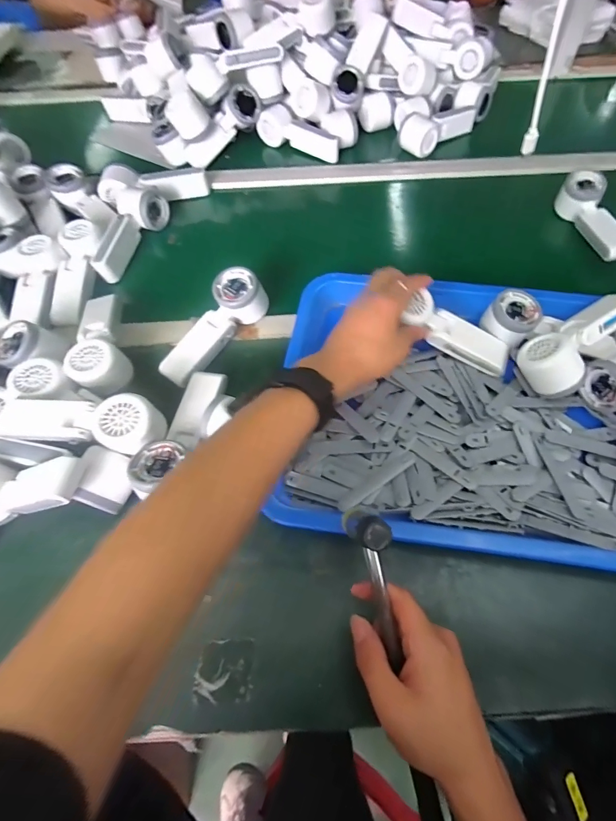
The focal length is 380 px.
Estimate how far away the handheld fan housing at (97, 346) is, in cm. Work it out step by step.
Edge pixels: (103, 296), (103, 398)
Real span ≈ 12.8 cm
Span in the image = 398 - 296 = 102 px
Depth = focal length · real span / span in the image = 380 · 12.8 / 102 = 47.7 cm
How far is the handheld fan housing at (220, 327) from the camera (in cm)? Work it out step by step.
Edge pixels: (158, 369), (259, 280)
Real span ≈ 17.1 cm
Span in the image = √((259 - 158)² + (369 - 280)²) = 135 px
Depth = focal length · real span / span in the image = 380 · 17.1 / 135 = 48.1 cm
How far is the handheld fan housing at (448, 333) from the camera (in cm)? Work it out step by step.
Edge pixels: (409, 304), (504, 371)
Real span ≈ 13.8 cm
Span in the image = √((504 - 409)² + (371 - 304)²) = 116 px
Depth = focal length · real span / span in the image = 380 · 13.8 / 116 = 45.2 cm
